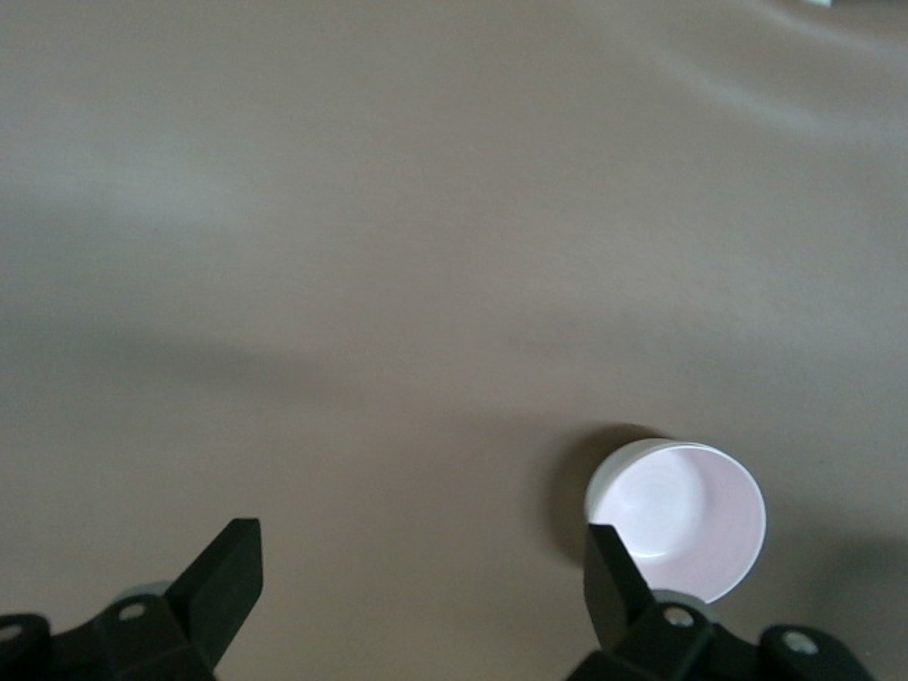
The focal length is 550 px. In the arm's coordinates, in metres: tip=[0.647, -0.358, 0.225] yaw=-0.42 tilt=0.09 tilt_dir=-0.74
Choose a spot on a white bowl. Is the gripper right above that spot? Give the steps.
White bowl: at (685, 507)
Going straight down, the gripper lands at: (418, 400)
Error right in the image ≈ 0.189 m
Error up in the image ≈ -0.082 m
Image right, in the arm's axes = (cos(yaw), sin(yaw)) = (cos(-0.42), sin(-0.42)) = (0.913, -0.408)
Image up, in the arm's axes = (-sin(yaw), cos(yaw)) = (0.408, 0.913)
Move = error right × image right + error up × image up = 0.189 × (0.913, -0.408) + (-0.082) × (0.408, 0.913) = (0.139, -0.152) m
Target = tip + move = (0.647, -0.358) + (0.139, -0.152) = (0.786, -0.510) m
Length of the move = √(0.139² + (-0.152)²) = 0.206 m
Lined up (within 0.02 m)? 0.206 ≥ 0.02, so no
